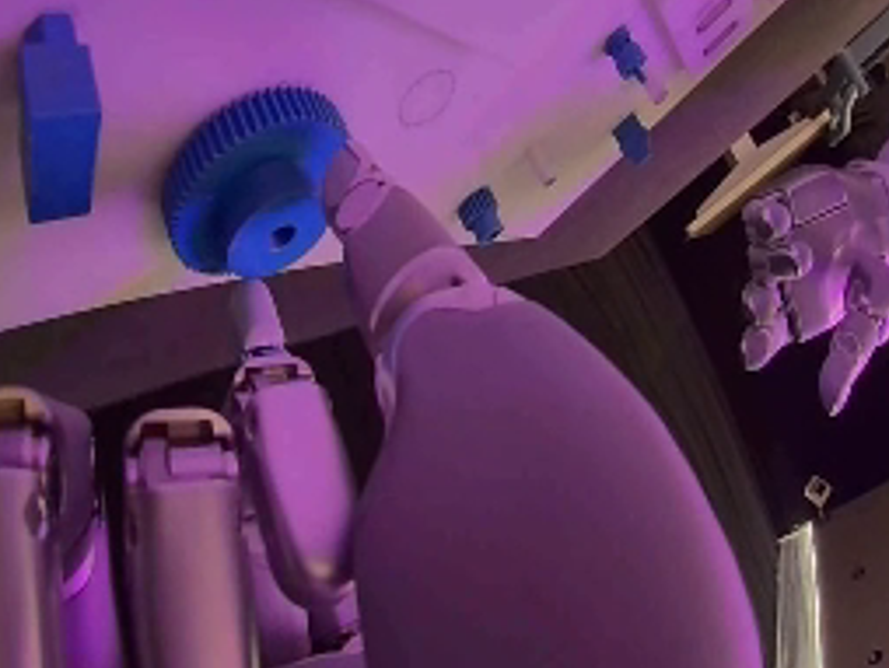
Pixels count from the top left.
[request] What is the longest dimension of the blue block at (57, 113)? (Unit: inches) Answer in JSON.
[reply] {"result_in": 1.2}
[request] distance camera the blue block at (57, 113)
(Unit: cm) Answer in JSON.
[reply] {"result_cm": 5.8}
